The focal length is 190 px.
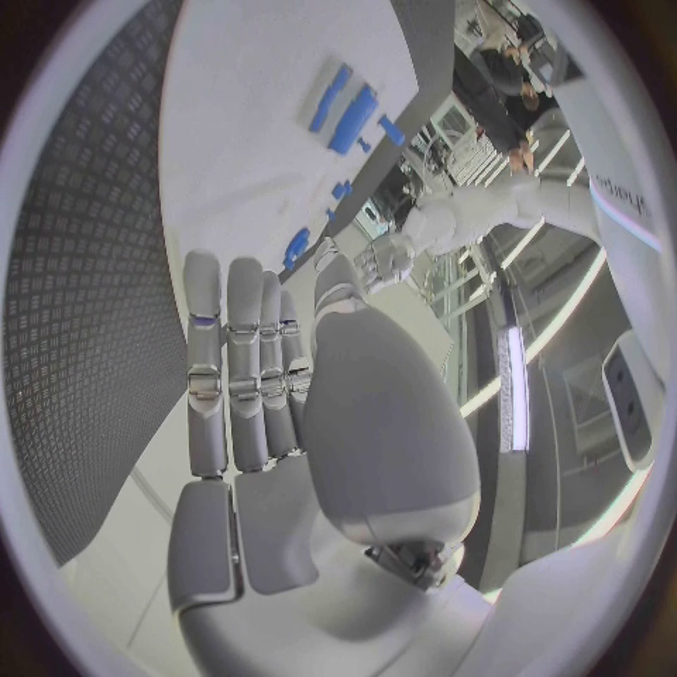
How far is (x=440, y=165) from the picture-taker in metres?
0.566

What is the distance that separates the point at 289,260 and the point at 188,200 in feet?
0.986

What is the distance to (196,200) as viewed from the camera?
0.323 ft

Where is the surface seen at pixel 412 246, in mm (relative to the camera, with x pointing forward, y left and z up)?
(386, -181, 164)

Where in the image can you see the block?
(353, 116)

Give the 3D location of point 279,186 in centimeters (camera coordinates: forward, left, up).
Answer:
(17.7, 5.6, 13.1)

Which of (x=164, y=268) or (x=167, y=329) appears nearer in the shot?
(x=164, y=268)

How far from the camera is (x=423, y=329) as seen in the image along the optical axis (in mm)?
1422

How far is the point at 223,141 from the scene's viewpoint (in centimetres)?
8.4

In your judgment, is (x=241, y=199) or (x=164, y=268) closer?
(x=164, y=268)

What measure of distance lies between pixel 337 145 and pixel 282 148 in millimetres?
60

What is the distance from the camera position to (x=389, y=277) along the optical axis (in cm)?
39.6

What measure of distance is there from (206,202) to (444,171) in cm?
86.1

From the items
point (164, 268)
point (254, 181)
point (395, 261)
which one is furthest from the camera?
point (395, 261)

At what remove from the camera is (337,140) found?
0.504 ft

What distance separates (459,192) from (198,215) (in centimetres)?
51.0

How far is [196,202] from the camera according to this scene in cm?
9.9

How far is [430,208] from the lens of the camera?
35.6 cm
